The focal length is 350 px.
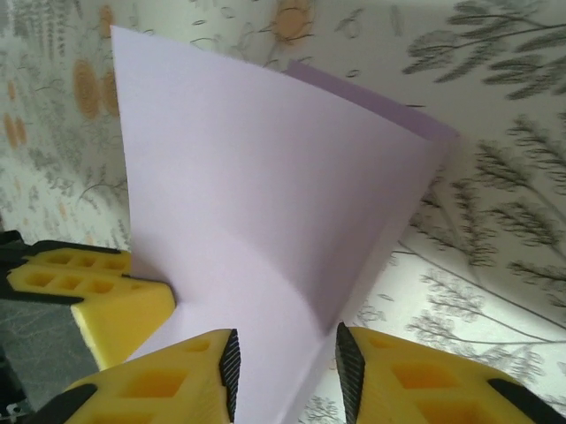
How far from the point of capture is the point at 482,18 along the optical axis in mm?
87

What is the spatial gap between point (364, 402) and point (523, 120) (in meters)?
0.078

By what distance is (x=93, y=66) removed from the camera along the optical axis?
0.223 metres

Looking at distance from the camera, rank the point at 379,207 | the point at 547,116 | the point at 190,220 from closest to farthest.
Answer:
1. the point at 547,116
2. the point at 379,207
3. the point at 190,220

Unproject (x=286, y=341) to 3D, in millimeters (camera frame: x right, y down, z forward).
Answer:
(1, 56, 150)

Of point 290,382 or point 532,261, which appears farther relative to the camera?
point 290,382

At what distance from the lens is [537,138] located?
0.085 metres

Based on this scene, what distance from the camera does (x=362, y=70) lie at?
110 mm

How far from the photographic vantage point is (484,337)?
105 mm

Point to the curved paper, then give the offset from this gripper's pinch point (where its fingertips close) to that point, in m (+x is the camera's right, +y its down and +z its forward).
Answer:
[266, 203], offset (-0.009, -0.039, 0.042)

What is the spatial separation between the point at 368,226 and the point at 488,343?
0.051 m

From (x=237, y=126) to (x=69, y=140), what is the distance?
0.213m

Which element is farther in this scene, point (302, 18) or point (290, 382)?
point (290, 382)

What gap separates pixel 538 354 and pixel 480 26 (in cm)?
9.1

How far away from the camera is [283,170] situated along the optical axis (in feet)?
0.423

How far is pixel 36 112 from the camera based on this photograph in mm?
311

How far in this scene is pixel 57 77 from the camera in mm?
262

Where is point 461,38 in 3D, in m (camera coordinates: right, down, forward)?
(0.047, -0.046, 0.091)
